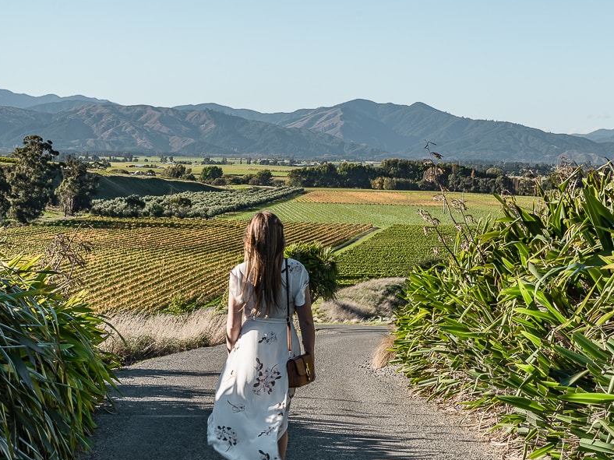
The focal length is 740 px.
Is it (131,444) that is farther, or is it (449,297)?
(449,297)

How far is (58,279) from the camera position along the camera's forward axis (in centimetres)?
938

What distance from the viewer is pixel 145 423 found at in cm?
672

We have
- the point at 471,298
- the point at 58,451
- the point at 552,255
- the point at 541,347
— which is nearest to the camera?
the point at 58,451

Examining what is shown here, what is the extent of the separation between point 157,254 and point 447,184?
49797mm

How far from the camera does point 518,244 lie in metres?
7.15

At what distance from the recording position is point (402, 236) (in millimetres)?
78692

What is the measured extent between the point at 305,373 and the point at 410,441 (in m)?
1.94

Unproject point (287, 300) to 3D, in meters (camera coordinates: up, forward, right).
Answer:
(-0.46, 4.91, -0.13)

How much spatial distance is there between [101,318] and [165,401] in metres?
1.40

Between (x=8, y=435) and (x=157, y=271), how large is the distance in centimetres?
4765

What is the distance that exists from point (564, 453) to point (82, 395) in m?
3.65

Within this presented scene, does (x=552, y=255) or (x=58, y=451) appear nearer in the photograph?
(x=58, y=451)

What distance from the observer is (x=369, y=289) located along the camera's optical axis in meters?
45.8

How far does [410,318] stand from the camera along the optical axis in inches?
384

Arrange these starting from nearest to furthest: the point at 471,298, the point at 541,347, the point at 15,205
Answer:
the point at 541,347, the point at 471,298, the point at 15,205

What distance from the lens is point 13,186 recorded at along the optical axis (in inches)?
3070

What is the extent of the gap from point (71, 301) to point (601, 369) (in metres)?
5.10

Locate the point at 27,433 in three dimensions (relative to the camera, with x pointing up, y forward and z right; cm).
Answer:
(-113, 403, -155)

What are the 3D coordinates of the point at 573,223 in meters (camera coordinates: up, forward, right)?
(0.05, 6.52, 2.29)

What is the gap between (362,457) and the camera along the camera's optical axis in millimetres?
5878

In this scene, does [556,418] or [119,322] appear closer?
[556,418]

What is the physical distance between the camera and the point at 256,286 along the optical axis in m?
4.84
